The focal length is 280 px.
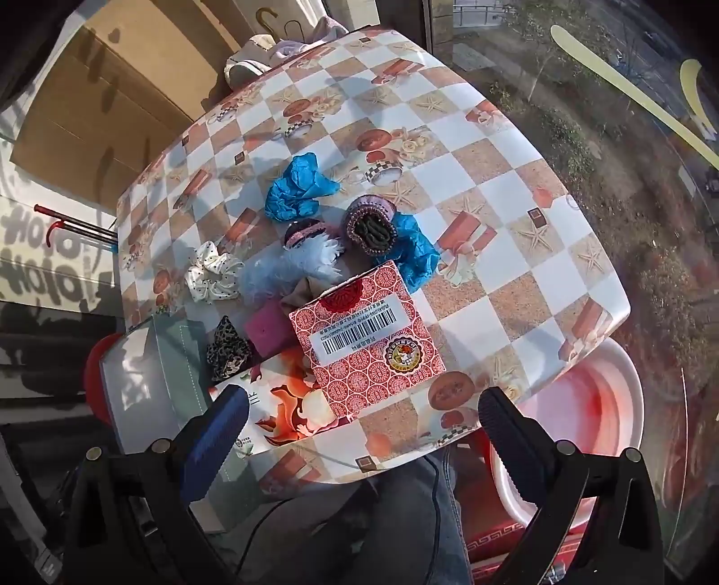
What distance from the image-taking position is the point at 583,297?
27.1 cm

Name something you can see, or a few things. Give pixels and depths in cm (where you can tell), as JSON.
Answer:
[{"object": "pink basin", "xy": [597, 405]}, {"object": "white dotted scrunchie", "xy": [210, 269], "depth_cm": 34.1}, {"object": "red patterned carton", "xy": [366, 346], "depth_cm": 16.9}, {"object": "leopard scrunchie", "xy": [226, 348], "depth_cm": 32.2}, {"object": "checkered table", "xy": [494, 224], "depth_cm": 30.8}]

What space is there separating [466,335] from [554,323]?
0.380 ft

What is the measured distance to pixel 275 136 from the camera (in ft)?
1.275

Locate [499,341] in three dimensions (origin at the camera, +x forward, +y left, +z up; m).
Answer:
(0.291, -0.157, -0.039)

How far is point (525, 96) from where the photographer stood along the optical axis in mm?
931

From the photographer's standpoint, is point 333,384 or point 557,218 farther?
point 557,218

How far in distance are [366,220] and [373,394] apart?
0.171m

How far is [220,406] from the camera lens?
3.46 inches

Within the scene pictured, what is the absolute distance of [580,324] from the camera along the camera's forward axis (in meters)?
0.268

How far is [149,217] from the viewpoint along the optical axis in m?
0.435

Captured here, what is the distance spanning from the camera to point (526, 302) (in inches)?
11.41

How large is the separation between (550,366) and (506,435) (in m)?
0.260

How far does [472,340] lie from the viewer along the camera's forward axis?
299 mm

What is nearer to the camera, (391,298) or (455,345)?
(391,298)

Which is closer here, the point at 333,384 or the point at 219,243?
the point at 333,384

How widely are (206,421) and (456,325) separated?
28.0cm

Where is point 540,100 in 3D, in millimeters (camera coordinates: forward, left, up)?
(915, -934, 1088)
